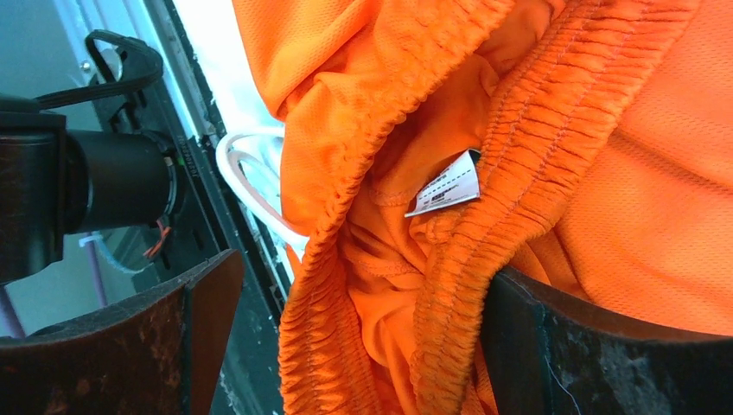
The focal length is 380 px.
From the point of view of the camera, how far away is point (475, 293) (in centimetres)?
11.6

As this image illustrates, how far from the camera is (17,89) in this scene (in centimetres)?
34.6

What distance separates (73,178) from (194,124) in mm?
81

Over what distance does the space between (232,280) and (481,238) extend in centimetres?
9.0

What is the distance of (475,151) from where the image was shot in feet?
0.437

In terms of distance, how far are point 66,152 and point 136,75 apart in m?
0.088

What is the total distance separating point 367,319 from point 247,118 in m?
0.150

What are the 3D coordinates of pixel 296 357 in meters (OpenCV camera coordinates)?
(-0.029, 0.060, 0.151)

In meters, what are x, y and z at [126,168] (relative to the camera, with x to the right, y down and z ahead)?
(-0.145, -0.025, 0.223)

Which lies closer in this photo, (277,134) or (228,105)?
(277,134)

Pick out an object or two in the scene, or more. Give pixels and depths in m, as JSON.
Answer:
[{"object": "elastic waistband", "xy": [519, 129], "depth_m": 0.121}]

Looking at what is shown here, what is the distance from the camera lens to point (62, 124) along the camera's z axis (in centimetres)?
18.5

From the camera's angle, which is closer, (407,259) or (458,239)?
(458,239)

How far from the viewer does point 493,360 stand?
11.8cm

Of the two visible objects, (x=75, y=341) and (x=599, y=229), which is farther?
(x=599, y=229)

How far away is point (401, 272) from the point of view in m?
0.152

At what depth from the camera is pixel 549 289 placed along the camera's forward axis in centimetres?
10.0

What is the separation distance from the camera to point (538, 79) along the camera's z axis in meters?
0.120
